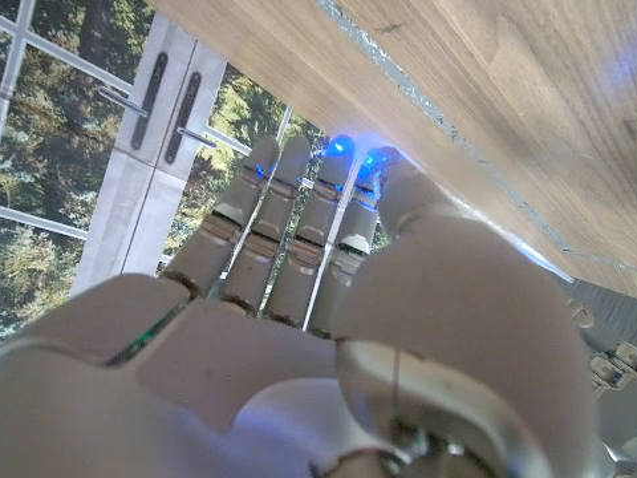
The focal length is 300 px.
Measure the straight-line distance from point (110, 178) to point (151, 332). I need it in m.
0.430m

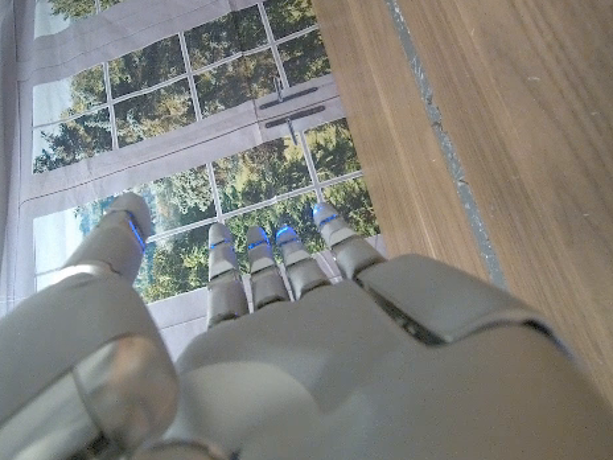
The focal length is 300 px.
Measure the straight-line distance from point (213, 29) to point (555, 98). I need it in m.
0.696m

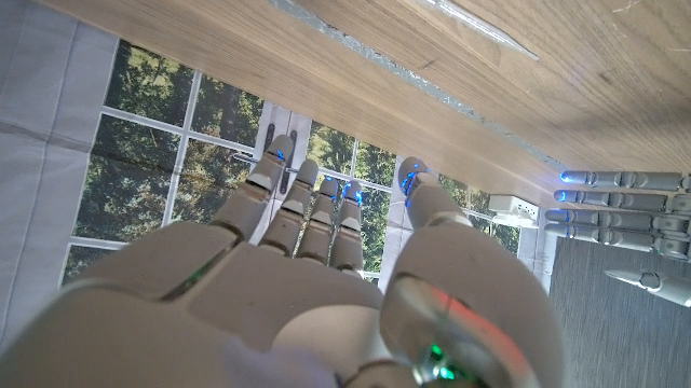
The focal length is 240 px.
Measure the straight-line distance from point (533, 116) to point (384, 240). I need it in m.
0.371m

